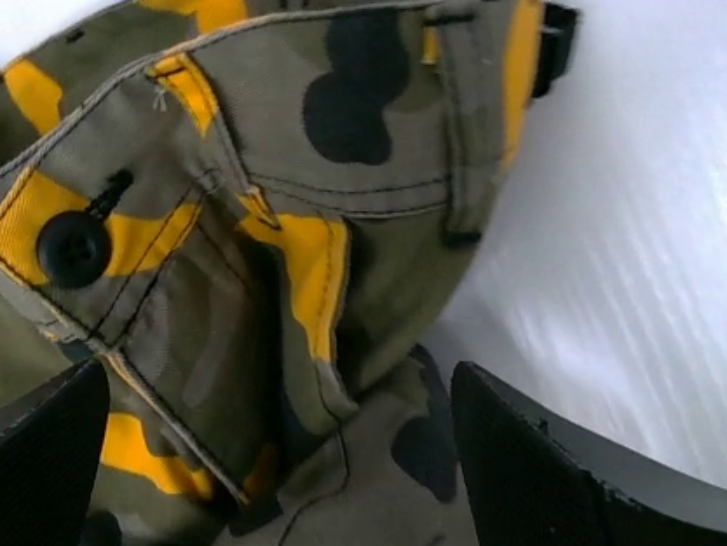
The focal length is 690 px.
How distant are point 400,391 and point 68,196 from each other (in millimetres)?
99

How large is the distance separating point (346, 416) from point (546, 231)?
85 mm

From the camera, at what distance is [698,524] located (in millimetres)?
67

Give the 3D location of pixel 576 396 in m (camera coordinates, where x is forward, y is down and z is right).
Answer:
(0.223, 0.039, 0.067)

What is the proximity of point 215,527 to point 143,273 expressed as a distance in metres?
0.081

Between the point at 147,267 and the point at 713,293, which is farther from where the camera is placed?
the point at 713,293

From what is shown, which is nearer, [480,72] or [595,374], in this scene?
[480,72]

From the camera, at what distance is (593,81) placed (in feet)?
0.655

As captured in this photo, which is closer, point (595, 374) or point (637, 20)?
point (637, 20)

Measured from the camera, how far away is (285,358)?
0.620 ft

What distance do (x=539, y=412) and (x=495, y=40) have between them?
7.8 cm

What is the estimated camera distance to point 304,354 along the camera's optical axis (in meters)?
0.180

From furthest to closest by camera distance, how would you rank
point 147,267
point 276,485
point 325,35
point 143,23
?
point 143,23 > point 276,485 > point 147,267 > point 325,35

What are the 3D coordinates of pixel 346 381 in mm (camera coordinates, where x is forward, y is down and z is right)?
(182, 29, -5)

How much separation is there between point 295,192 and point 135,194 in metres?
0.039

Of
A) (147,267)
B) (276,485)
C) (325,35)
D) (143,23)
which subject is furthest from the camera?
(143,23)

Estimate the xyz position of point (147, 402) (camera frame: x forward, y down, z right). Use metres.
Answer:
(0.175, 0.034, -0.057)

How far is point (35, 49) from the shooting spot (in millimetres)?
239

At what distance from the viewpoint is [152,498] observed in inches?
7.76

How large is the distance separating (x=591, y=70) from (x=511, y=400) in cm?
11.8

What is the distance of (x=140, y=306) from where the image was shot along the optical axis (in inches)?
6.52

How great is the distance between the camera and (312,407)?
0.183m

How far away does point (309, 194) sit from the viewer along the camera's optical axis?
162 millimetres
